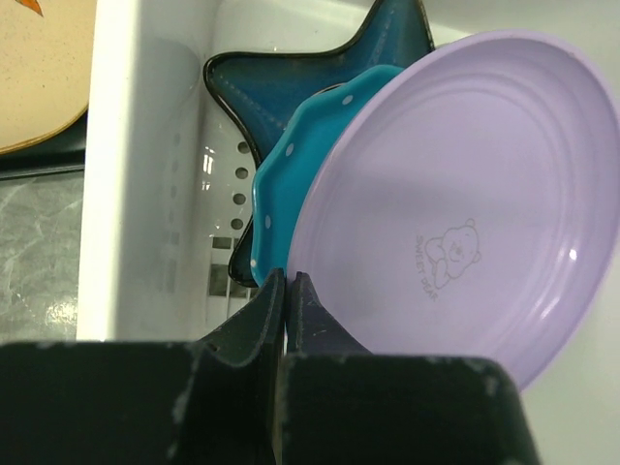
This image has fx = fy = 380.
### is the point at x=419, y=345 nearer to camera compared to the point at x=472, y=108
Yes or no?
no

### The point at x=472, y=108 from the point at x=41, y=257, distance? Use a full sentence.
Going straight from the point at x=472, y=108 to the point at x=41, y=257 covers 29 centimetres.

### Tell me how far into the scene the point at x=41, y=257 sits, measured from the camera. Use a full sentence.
Measured from the camera, the point at x=41, y=257 is 27 centimetres away.

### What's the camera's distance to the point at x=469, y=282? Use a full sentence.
The point at x=469, y=282 has a depth from the camera of 21 centimetres.

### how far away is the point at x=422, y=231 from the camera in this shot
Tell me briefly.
The scene depth at the point at x=422, y=231 is 18 centimetres.

